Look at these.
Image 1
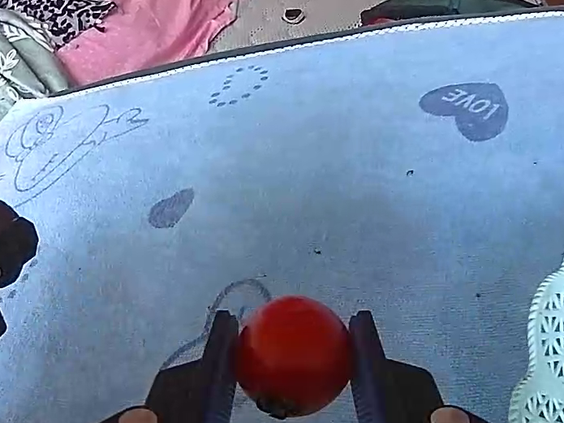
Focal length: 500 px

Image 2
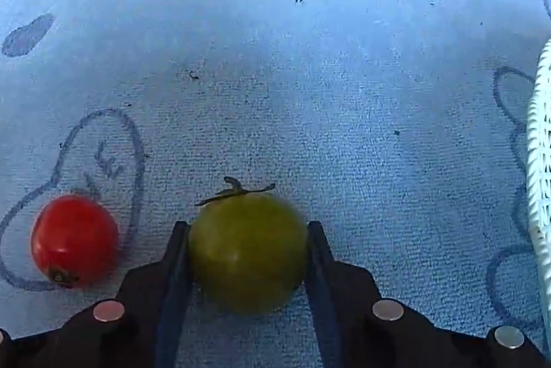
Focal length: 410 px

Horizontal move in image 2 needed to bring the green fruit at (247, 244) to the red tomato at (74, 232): left.
